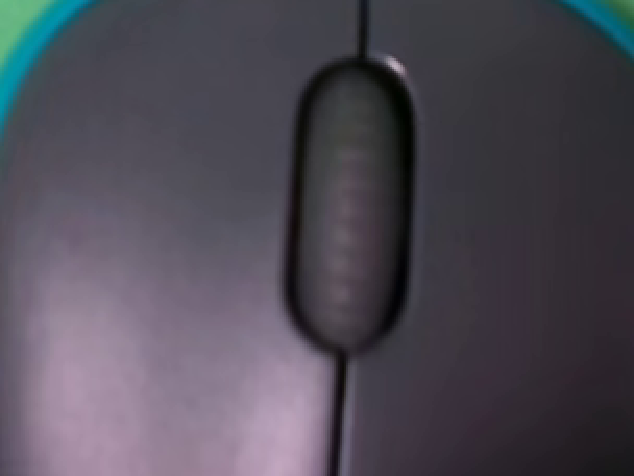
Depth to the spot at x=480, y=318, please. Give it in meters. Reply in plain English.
The distance between the lens and the spot at x=480, y=318 is 0.092 meters.
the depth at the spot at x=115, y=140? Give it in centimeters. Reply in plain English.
The spot at x=115, y=140 is at a depth of 9.3 centimeters.
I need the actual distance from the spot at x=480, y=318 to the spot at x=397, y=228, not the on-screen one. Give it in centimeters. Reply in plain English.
The direct distance between the spot at x=480, y=318 and the spot at x=397, y=228 works out to 0.9 centimeters.
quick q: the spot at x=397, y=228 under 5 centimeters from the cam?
no
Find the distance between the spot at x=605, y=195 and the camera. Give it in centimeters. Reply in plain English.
The spot at x=605, y=195 lies at roughly 9.5 centimeters from the camera.
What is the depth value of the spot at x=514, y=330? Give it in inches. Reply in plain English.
The spot at x=514, y=330 lies at roughly 3.6 inches from the camera.
